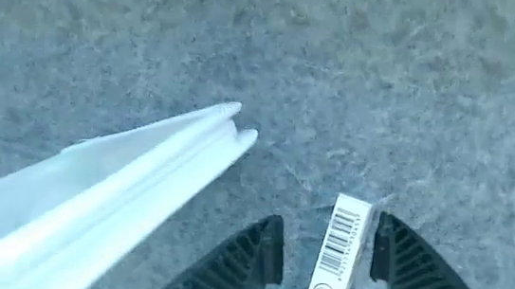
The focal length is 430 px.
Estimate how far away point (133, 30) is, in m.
0.247
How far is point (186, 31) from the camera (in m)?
0.237
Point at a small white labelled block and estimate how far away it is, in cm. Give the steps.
Position in the image: (334, 273)
Edges: (317, 260), (353, 271)
Apparent size = √((353 − 317)² + (271 − 260)²) = 38 px
Actual size ≈ 1.6 cm
Distance = focal length × actual size ÷ apparent size = 430 × 1.6 ÷ 38 = 18.1 cm
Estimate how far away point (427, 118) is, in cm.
19.6
